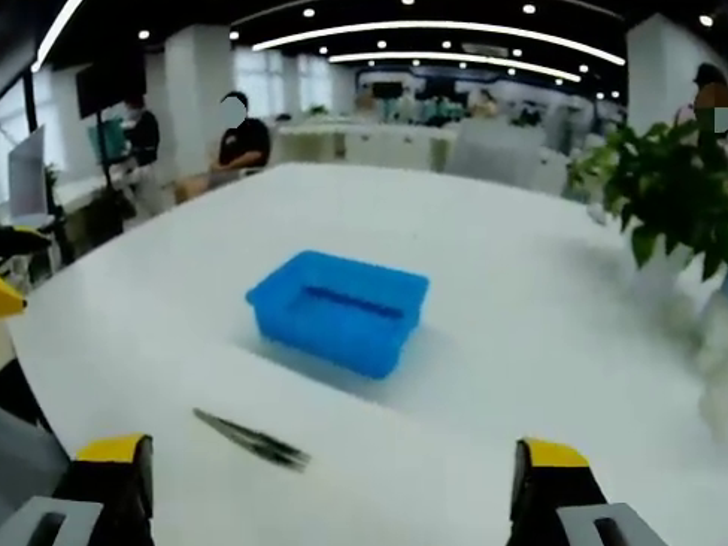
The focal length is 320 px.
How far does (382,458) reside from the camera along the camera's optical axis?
8.58 inches

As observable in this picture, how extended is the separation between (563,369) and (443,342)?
0.483 ft

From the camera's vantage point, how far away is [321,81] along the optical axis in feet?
17.059

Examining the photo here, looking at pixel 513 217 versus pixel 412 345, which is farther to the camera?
pixel 513 217

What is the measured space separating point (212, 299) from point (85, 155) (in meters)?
3.886

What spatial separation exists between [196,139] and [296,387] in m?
3.582

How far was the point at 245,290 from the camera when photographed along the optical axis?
1.386ft

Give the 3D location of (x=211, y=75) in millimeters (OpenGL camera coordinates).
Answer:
(-1607, 2214, -2679)

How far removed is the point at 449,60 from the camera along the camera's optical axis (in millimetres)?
4693

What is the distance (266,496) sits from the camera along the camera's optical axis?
0.183 metres

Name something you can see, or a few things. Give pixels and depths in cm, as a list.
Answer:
- tweezers [254,439]: 22.6 cm
- container [339,311]: 37.8 cm

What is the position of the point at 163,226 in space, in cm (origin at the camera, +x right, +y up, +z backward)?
(-49.6, 12.3, -66.8)

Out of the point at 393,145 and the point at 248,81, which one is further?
the point at 248,81

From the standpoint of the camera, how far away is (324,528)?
0.165m

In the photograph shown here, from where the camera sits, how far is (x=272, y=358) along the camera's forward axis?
31.1 centimetres

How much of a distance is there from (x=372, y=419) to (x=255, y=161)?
2101mm

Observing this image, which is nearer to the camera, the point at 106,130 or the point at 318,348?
the point at 318,348

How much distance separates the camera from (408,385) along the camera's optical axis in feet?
0.935
